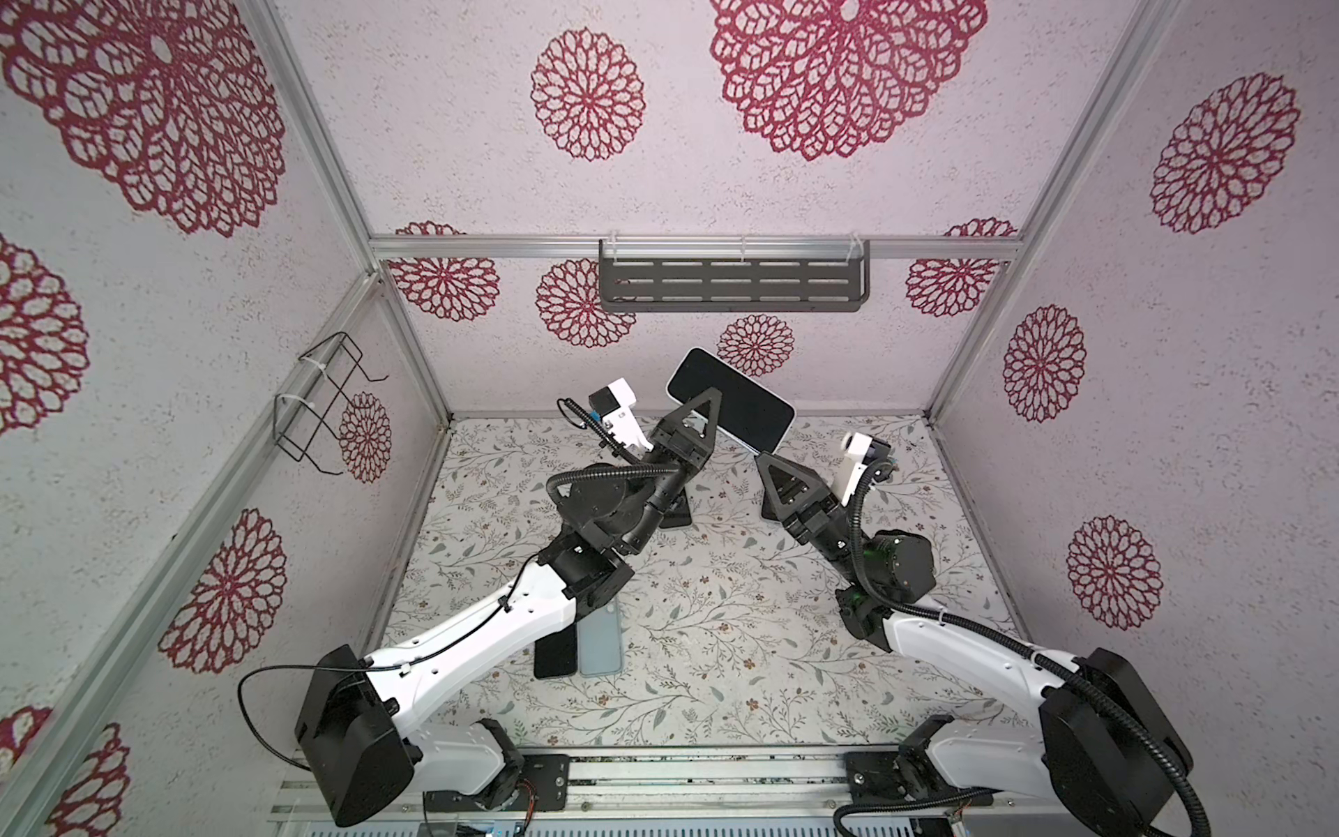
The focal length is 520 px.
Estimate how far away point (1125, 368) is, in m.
0.77
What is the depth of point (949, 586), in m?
0.96
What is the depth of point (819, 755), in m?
0.79
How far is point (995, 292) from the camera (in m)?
1.02
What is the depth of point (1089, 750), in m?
0.41
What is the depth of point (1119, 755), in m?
0.42
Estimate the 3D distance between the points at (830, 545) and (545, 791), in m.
0.54
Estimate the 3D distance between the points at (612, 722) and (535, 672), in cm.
15.1
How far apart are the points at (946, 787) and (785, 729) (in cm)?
23.2
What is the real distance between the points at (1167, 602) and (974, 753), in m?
0.39
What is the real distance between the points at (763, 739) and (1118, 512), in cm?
64.1
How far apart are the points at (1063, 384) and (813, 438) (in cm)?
46.5
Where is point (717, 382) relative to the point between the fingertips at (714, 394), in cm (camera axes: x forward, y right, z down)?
0.3, 0.4, -1.4
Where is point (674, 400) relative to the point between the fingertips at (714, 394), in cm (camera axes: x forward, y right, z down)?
-1.4, -4.7, 0.9
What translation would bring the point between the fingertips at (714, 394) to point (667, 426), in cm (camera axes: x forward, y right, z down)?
-6.0, -5.5, 4.2
